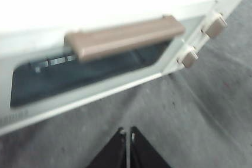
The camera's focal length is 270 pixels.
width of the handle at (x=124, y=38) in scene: 3 centimetres
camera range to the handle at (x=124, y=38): 25 centimetres
